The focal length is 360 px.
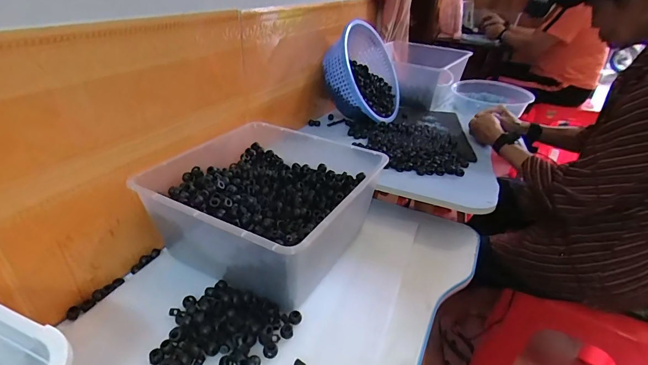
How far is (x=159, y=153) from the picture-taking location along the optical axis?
0.582 metres

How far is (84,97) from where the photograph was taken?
0.442 metres

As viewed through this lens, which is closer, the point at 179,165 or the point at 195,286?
the point at 195,286

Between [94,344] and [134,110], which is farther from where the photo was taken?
[134,110]

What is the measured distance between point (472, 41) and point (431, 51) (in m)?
1.177

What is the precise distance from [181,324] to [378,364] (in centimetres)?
25.2

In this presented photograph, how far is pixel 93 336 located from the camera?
454 mm

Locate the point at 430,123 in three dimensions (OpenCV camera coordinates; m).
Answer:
(0.295, -0.165, 0.992)

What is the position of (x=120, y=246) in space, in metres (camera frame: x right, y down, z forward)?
(-0.307, 0.097, 0.538)

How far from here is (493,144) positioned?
2.741ft

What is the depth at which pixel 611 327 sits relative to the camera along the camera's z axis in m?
0.732

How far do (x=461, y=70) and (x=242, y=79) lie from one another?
2.500 feet

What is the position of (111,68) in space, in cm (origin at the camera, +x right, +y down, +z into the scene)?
(-27.6, -14.8, 46.3)

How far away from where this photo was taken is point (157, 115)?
555mm

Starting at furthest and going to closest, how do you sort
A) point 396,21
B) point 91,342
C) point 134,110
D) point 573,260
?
point 396,21 > point 573,260 > point 134,110 > point 91,342

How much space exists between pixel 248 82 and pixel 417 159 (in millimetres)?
398

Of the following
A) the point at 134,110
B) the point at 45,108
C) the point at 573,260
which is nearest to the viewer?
the point at 45,108

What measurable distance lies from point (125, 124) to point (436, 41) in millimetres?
2313

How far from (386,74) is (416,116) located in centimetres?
17.6

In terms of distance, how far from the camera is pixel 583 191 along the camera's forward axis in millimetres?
664

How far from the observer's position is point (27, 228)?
0.416 metres

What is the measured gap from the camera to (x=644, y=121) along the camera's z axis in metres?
0.584

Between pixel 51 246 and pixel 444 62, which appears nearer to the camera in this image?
pixel 51 246
